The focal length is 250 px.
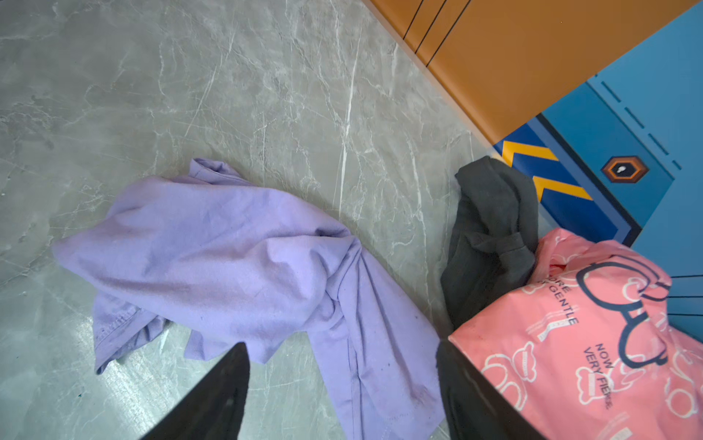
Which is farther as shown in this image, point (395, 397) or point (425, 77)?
point (425, 77)

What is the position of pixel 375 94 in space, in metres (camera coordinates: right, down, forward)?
(0.053, -0.191, 0.427)

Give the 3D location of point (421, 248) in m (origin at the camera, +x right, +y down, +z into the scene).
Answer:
(0.115, 0.049, 0.371)

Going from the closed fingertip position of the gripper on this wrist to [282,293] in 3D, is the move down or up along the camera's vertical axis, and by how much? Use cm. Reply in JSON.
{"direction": "down", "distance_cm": 2.3}

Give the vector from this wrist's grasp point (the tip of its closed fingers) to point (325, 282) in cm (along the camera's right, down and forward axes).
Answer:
(-1.9, 1.9, 16.9)

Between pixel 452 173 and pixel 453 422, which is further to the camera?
pixel 452 173

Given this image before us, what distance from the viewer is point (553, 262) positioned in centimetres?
31.1

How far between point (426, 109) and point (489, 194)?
7.45 inches

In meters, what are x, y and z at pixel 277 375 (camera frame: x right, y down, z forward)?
(-0.077, 0.175, 0.284)

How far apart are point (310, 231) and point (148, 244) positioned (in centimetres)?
15.4

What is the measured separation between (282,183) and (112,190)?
0.20 m

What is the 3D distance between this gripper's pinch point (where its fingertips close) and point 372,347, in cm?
22.6

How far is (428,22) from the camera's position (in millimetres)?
459

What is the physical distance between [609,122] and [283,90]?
1.567 ft

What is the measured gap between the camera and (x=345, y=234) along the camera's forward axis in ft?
1.05

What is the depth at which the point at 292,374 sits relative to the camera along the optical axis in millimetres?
289

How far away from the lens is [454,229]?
1.219 feet

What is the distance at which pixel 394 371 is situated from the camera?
283 millimetres

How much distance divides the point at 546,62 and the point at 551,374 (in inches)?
15.32

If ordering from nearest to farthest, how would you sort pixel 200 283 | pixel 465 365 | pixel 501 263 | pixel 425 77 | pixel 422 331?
pixel 465 365, pixel 200 283, pixel 501 263, pixel 422 331, pixel 425 77

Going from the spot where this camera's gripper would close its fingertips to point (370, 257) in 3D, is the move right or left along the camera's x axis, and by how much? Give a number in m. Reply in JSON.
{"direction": "right", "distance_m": 0.036}

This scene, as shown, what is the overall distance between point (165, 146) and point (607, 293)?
51.2cm

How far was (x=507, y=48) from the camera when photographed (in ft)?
1.29

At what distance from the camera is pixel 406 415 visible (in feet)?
0.90

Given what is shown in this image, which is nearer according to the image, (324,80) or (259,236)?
(259,236)

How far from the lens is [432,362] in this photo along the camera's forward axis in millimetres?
302

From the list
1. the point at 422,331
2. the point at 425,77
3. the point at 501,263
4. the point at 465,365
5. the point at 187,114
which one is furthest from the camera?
the point at 425,77
